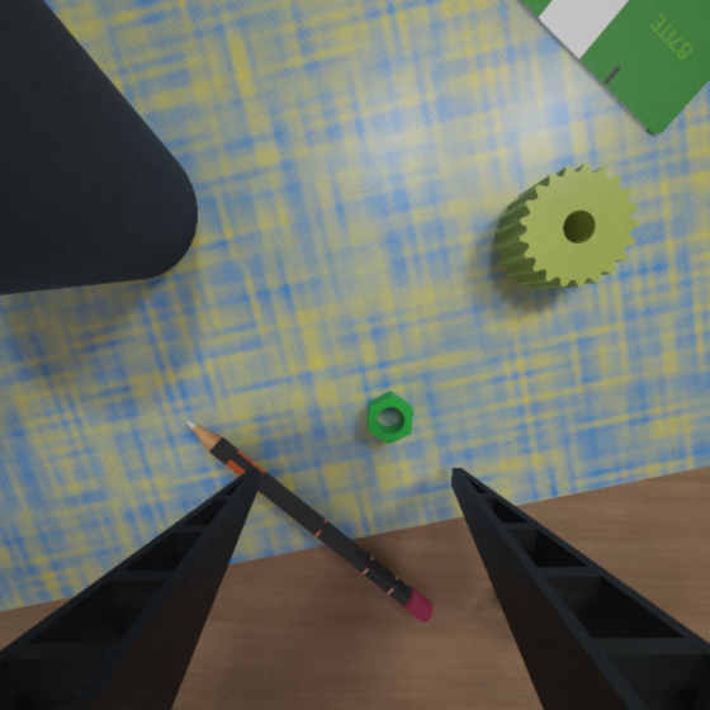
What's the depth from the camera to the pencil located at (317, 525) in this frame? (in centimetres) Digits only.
13.4
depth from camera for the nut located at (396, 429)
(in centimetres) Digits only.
13.1
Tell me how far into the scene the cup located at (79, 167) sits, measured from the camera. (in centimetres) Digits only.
6.2
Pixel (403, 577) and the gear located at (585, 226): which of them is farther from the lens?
pixel (403, 577)
